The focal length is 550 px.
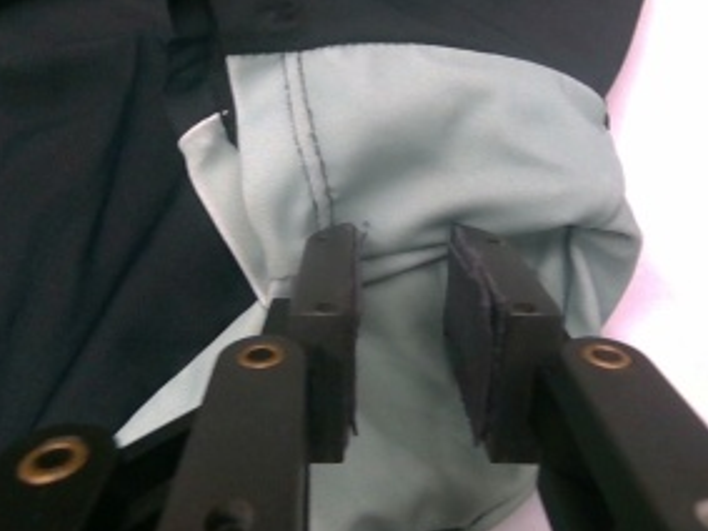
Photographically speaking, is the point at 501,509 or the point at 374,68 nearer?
the point at 501,509

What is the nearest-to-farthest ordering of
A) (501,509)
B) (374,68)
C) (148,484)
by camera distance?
(148,484), (501,509), (374,68)

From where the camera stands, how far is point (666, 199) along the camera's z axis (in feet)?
0.428

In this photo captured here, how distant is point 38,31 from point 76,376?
114mm

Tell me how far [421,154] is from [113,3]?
0.419 ft

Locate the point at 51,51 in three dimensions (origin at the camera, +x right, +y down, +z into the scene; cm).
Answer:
(-9.2, -6.5, 16.4)

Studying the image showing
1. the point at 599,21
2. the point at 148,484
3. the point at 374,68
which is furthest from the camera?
the point at 599,21

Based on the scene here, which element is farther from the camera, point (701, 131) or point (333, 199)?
point (701, 131)

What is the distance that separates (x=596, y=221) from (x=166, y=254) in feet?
0.317

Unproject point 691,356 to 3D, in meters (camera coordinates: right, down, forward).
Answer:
(0.072, 0.019, 0.114)

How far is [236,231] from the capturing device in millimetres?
110

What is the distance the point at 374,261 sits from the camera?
0.105 metres

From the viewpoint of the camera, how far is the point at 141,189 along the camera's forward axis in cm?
14.6

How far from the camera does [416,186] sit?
0.102 m

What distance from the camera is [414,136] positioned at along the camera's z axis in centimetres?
10.0

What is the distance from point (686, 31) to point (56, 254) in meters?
0.182

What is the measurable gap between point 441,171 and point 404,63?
0.022m

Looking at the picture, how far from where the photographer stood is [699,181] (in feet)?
0.431

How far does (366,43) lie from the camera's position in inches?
4.64

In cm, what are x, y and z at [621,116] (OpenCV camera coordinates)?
(7.1, -3.9, 14.2)

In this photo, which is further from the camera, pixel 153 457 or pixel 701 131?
pixel 701 131

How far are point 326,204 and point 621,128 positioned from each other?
8.8cm

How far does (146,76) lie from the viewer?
6.43 inches
